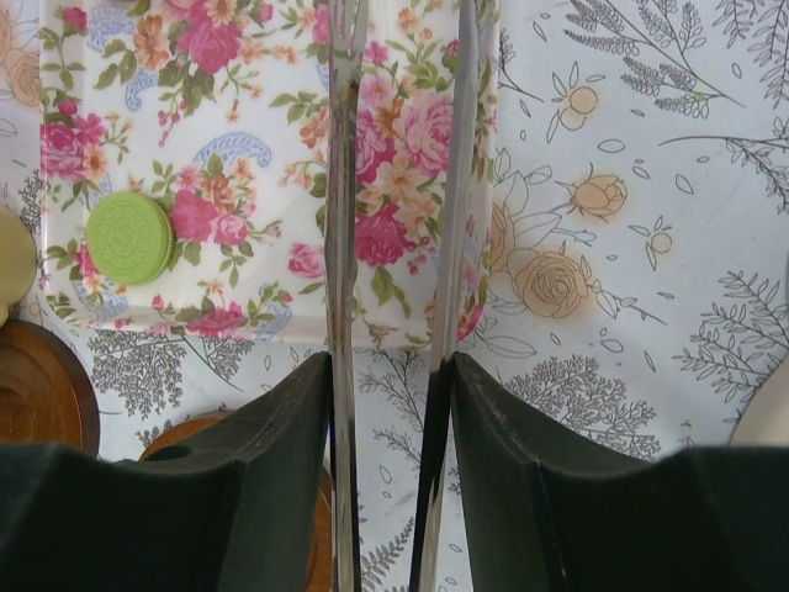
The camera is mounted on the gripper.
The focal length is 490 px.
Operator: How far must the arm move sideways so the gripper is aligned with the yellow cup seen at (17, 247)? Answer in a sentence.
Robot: The off-center distance of the yellow cup seen at (17, 247) from the gripper centerline is 191 mm left.
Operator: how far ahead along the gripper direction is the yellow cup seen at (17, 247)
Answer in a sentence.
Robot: In the pointing direction, the distance still to close between the jaws and the yellow cup seen at (17, 247) is 95 mm.
